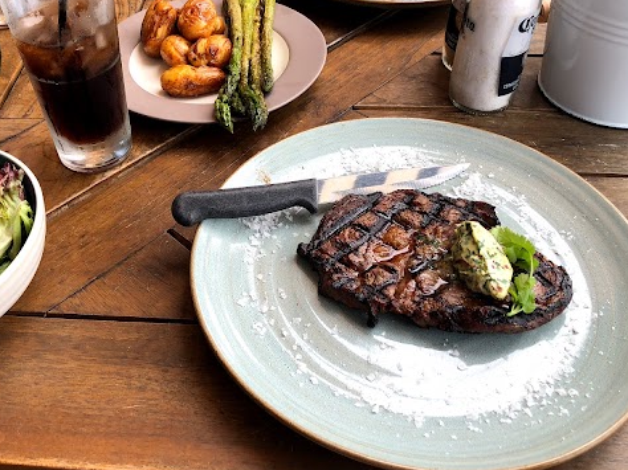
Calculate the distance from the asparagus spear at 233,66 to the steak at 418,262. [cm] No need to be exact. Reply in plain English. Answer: Around 25 cm, point to point.
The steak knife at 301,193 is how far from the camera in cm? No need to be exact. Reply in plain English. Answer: Looks like 70 cm.
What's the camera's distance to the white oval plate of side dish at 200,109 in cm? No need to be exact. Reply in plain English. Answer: It's 79 cm away.
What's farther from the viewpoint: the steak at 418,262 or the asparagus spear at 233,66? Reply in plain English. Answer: The asparagus spear is farther.
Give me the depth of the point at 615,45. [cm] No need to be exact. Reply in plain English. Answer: I'd say 73 cm.
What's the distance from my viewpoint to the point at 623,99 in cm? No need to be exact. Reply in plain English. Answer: 75 cm from the camera.
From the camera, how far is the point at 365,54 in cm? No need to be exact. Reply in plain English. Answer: Somewhere near 87 cm.
